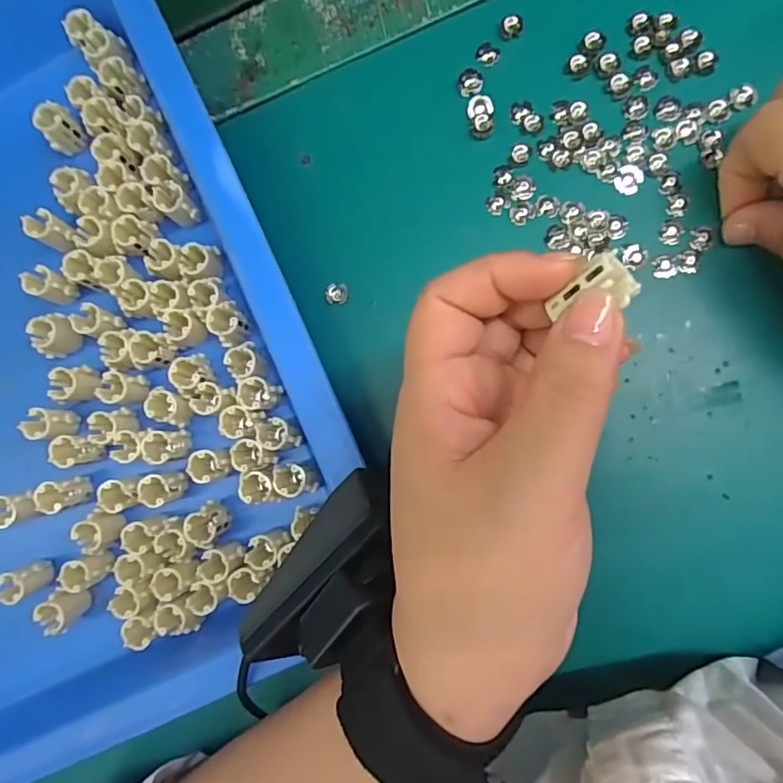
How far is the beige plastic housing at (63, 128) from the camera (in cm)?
27.1
